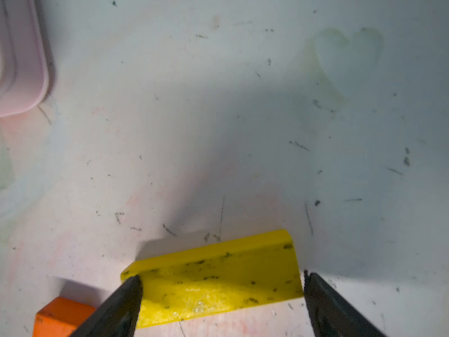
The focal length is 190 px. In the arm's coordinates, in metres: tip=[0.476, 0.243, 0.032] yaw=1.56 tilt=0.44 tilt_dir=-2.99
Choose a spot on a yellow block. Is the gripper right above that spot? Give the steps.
Yellow block: pixel (217, 280)
Going straight down, the gripper lands at: (219, 282)
Error right in the picture ≈ -0.001 m
Error up in the picture ≈ 0.002 m
Picture right, in the arm's axes = (cos(yaw), sin(yaw)) = (cos(1.56), sin(1.56)) = (0.011, 1.000)
Picture up, in the arm's axes = (-sin(yaw), cos(yaw)) = (-1.000, 0.011)
Move = error right × picture right + error up × picture up = -0.001 × (0.011, 1.000) + 0.002 × (-1.000, 0.011) = (-0.002, -0.001) m
New position = tip + move = (0.476, 0.243) + (-0.002, -0.001) = (0.474, 0.242) m
Length of the move = √((-0.002)² + (-0.001)²) = 0.002 m
Lined up (within 0.02 m)? 0.002 < 0.02, so yes
